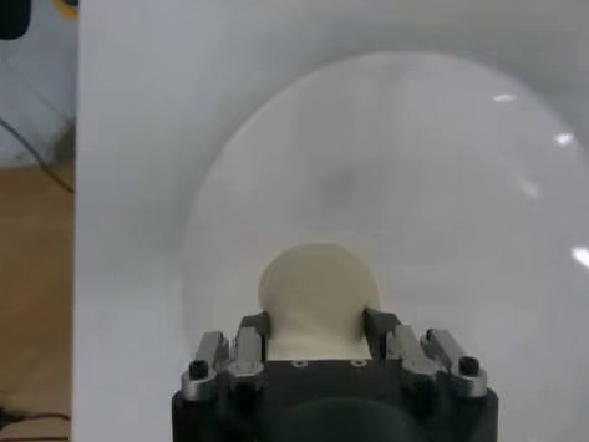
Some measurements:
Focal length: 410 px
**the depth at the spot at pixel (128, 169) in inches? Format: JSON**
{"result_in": 11.1}

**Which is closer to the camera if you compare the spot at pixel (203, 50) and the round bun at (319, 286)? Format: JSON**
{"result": "round bun at (319, 286)"}

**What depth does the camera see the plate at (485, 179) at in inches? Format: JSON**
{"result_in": 12.2}

